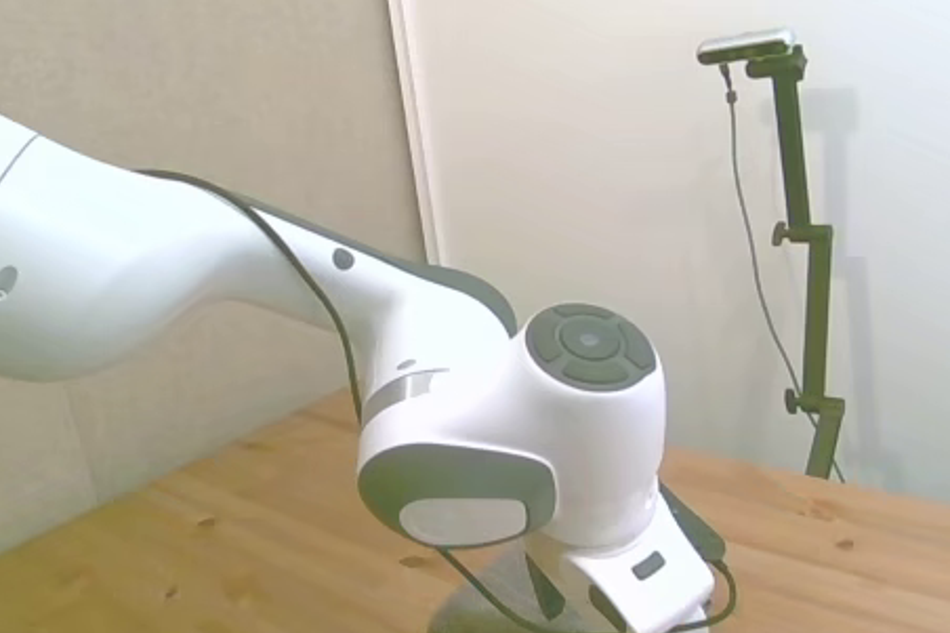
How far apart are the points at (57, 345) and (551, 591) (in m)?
0.44
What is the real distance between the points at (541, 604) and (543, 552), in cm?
18.1
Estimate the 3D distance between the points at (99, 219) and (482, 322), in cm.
23.0
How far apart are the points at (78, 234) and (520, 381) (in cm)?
21.8
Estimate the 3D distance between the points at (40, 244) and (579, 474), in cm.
28.3
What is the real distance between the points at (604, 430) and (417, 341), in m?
0.12
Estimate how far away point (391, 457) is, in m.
0.44
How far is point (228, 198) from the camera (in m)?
0.46
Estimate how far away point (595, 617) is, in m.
0.56
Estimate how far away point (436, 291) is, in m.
0.52
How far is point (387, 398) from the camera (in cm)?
46.2
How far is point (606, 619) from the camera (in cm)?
54.5
